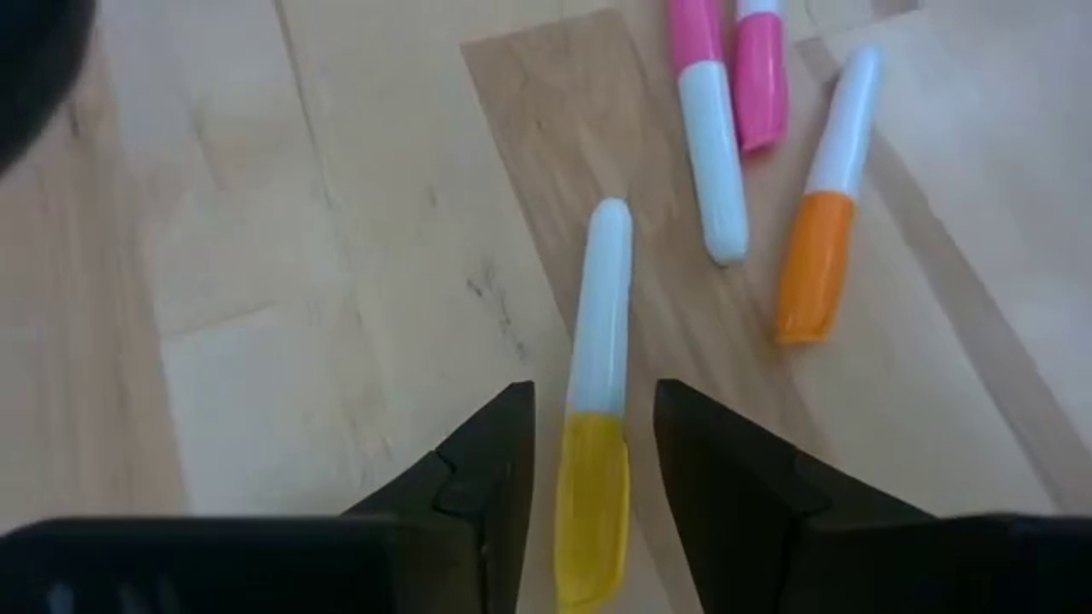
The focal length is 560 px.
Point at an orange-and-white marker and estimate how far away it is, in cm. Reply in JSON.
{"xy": [813, 270], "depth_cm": 12.6}
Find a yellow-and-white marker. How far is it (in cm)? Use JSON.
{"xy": [592, 478], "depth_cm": 11.0}
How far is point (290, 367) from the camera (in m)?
0.121
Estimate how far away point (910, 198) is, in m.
0.142
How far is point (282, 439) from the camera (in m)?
0.117
